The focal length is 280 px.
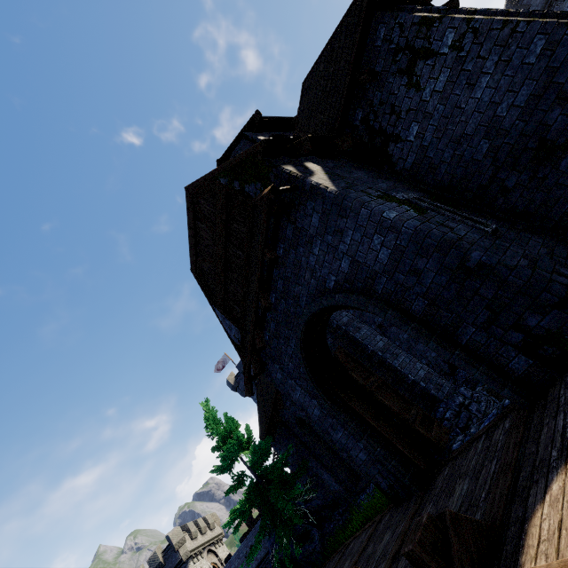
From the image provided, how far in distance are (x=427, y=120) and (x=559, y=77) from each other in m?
2.08

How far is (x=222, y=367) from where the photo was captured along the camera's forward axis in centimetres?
4012

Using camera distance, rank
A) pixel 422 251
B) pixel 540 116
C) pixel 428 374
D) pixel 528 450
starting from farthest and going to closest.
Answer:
1. pixel 428 374
2. pixel 540 116
3. pixel 422 251
4. pixel 528 450

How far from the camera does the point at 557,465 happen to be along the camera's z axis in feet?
8.38

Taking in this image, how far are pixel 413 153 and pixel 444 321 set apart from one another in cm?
427

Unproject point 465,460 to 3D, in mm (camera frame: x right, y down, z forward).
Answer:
(3051, 2961, 4773)

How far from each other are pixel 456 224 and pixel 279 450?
17.9 meters

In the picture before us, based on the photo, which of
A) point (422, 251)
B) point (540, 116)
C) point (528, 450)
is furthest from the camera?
point (540, 116)

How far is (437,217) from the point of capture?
463 centimetres

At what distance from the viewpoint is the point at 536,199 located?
5426 mm

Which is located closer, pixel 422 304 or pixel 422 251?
pixel 422 251

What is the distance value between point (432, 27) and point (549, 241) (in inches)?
185

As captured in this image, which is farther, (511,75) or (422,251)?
(511,75)

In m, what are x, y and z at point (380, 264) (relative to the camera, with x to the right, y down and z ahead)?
(1.63, -0.34, 4.82)

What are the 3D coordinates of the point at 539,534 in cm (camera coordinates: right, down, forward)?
(199, 195, 221)

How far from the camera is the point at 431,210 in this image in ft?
17.5

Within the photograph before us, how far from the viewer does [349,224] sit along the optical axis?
4961mm

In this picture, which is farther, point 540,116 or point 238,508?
point 238,508

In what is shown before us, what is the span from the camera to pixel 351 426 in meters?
6.66

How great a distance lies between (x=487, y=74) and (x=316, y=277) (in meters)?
4.93

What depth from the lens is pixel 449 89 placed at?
18.9 ft

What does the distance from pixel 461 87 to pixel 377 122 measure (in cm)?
181

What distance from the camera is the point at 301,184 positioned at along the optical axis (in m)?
5.38
